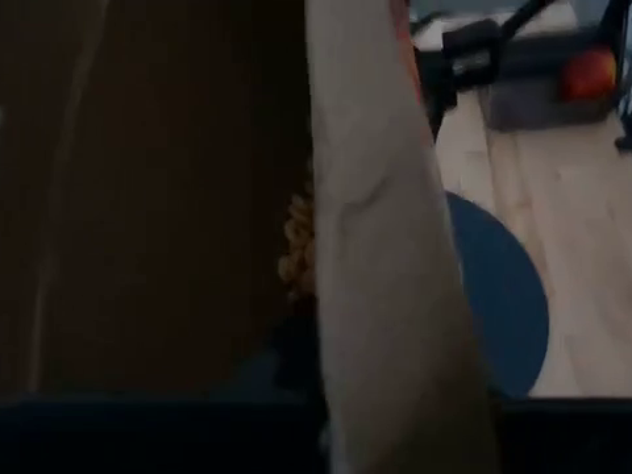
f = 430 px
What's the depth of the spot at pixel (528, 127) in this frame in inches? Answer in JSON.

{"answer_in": 27.6}

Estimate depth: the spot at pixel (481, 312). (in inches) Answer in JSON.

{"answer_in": 21.8}

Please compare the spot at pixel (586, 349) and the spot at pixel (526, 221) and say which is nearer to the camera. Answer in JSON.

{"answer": "spot at pixel (586, 349)"}

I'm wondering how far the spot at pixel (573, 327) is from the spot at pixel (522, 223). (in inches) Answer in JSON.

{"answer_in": 6.2}

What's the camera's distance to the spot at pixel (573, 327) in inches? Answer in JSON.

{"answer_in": 20.8}

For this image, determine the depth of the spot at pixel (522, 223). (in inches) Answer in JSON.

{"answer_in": 24.2}

